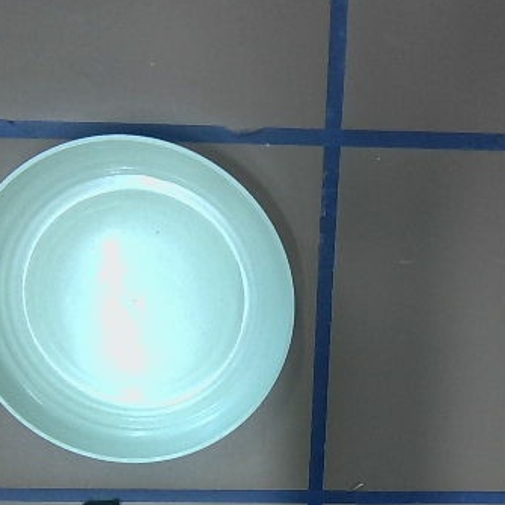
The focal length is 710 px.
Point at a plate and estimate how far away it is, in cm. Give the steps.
Position in the image: (125, 297)
Edges: (125, 136), (125, 463)
Size in the image = 463 - 136 = 327 px
Actual size ≈ 19.7 cm
Distance from the camera = focal length · actual size / size in the image = 710 · 19.7 / 327 = 42.8 cm
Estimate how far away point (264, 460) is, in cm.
47.2
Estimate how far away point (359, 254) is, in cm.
43.5
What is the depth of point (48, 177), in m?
0.40
